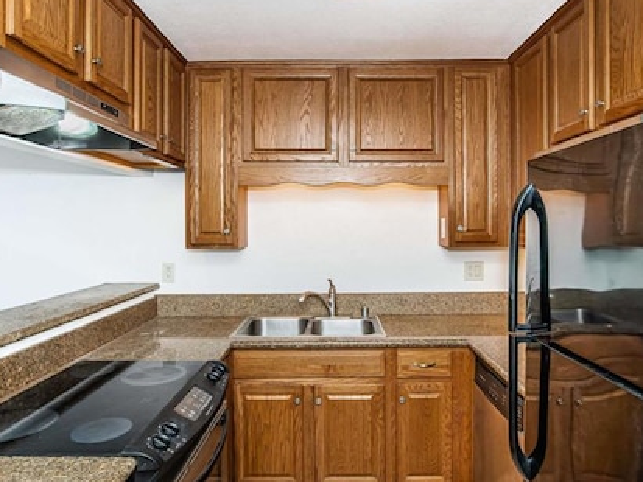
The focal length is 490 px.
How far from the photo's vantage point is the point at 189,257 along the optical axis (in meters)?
2.87

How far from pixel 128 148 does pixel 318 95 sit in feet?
3.38

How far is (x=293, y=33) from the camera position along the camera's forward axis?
7.39ft

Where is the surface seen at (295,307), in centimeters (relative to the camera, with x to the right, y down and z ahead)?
(-15, 39, 284)

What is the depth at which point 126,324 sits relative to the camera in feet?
7.93

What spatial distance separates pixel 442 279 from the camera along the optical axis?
2.86 metres

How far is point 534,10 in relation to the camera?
2.00 meters

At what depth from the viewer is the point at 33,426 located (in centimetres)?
127

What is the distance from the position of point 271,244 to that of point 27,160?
1.46 meters

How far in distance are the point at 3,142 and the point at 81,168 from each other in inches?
44.7

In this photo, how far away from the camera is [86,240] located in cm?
287

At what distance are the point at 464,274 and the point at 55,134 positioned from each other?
2.18 meters

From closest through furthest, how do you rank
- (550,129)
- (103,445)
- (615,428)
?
(615,428) < (103,445) < (550,129)

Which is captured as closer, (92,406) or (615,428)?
(615,428)

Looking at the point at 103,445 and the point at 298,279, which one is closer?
the point at 103,445

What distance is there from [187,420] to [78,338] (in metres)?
0.80

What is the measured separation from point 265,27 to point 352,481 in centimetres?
218

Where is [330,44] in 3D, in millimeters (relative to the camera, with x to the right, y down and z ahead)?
(48, -961, 2375)

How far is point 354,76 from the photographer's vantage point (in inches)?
102

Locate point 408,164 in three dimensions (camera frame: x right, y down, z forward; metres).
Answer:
(0.47, -0.42, 2.61)

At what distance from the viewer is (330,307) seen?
9.12 feet

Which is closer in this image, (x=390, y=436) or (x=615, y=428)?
(x=615, y=428)

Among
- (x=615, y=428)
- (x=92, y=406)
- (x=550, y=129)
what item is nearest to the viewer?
(x=615, y=428)
